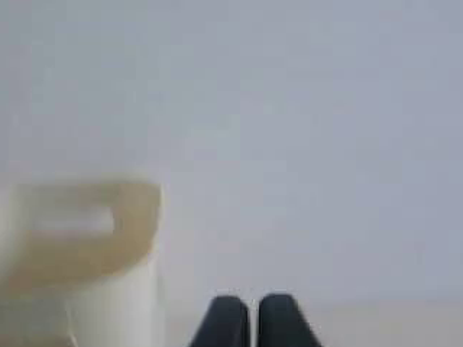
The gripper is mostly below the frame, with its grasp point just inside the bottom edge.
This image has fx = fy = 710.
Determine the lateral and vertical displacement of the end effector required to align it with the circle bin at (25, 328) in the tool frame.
Move 140 millimetres left and 181 millimetres down.
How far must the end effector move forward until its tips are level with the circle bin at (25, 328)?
Something like 272 millimetres.
